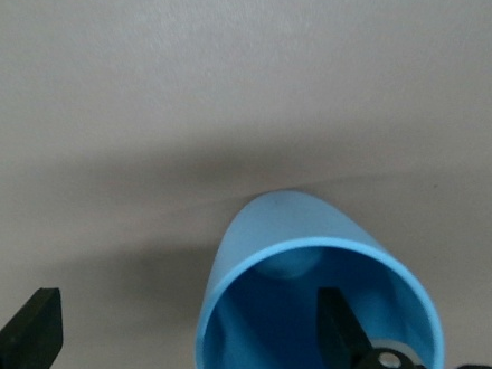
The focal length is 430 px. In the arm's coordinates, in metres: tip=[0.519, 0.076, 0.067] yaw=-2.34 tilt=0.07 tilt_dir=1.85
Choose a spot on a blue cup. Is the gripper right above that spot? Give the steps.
Blue cup: pixel (287, 246)
Spot straight below the gripper: (202, 238)
Offset right in the picture ≈ 0.033 m
Offset up in the picture ≈ 0.031 m
Picture right, in the arm's axes = (cos(yaw), sin(yaw)) = (cos(-2.34), sin(-2.34)) = (-0.696, -0.718)
Picture up, in the arm's axes = (-sin(yaw), cos(yaw)) = (0.718, -0.696)
Move = offset right × picture right + offset up × picture up = 0.033 × (-0.696, -0.718) + 0.031 × (0.718, -0.696) = (-0.001, -0.045) m
New position = tip + move = (0.519, 0.076) + (-0.001, -0.045) = (0.518, 0.031) m
Length of the move = √((-0.001)² + (-0.045)²) = 0.045 m
Lined up (within 0.02 m)? 0.045 ≥ 0.02, so no
